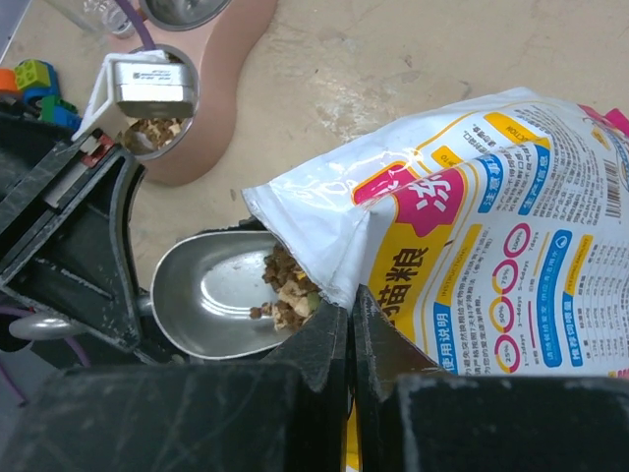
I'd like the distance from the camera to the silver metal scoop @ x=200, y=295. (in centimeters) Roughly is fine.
It's roughly 27 cm from the lens.
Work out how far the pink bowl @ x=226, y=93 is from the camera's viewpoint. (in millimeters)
Depth: 493 mm.
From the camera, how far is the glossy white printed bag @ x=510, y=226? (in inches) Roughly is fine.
I'd estimate 7 in.
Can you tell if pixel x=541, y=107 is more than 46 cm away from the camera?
no
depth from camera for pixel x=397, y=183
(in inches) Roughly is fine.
Close to 6 in.
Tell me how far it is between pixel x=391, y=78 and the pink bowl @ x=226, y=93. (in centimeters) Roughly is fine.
Somewhere around 19 cm.
